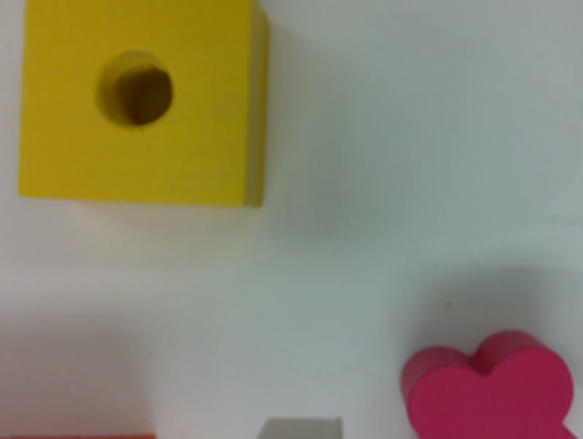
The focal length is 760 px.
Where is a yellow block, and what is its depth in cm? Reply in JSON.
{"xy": [145, 101], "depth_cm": 19.4}
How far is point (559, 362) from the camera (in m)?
0.18
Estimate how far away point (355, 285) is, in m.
0.20
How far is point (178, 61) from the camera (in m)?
0.17
